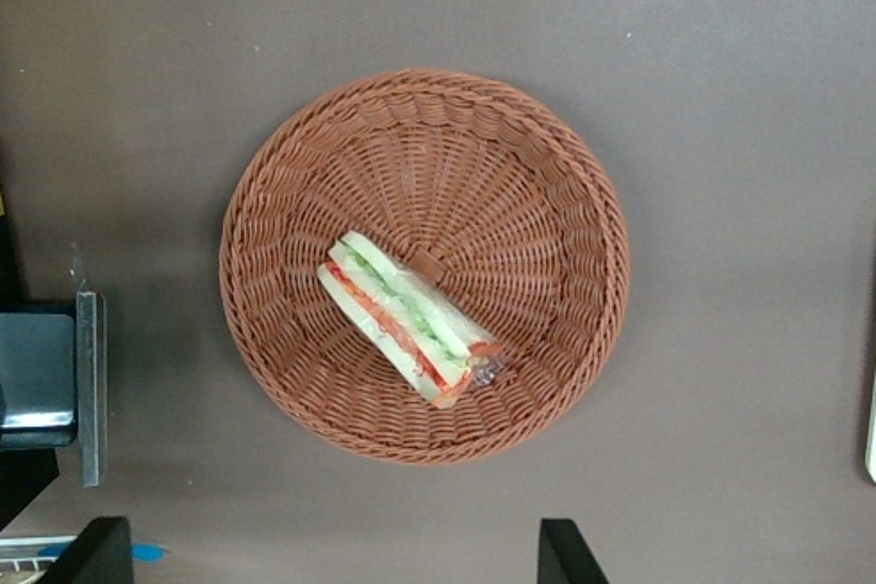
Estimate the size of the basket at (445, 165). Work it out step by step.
Actual size ≈ 29.1 cm
Edge pixels: (220, 266), (627, 266)
Size in pixels = 627 − 220 = 407 px
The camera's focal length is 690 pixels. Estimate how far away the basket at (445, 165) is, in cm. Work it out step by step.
Depth = focal length × actual size / size in pixels = 690 × 29.1 / 407 = 49.3 cm
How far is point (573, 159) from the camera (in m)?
0.461
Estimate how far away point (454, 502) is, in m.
0.614
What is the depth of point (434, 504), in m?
0.616
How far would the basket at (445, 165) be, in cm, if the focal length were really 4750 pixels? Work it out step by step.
Depth = focal length × actual size / size in pixels = 4750 × 29.1 / 407 = 339.6 cm
